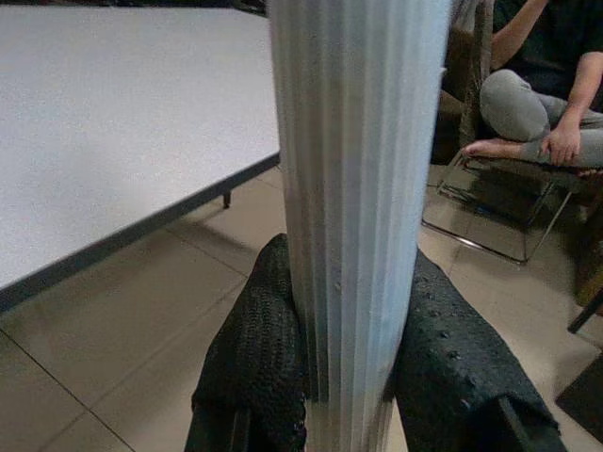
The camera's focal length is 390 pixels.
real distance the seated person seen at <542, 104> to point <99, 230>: 1.389 meters.
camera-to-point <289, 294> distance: 0.071 meters.
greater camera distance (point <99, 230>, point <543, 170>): Point <543, 170>.
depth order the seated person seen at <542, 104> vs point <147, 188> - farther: The seated person seen at <542, 104>.
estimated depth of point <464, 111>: 1.357 meters.
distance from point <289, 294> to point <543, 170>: 1.477 meters.
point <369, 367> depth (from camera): 0.069 meters.
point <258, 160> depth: 0.378 meters.
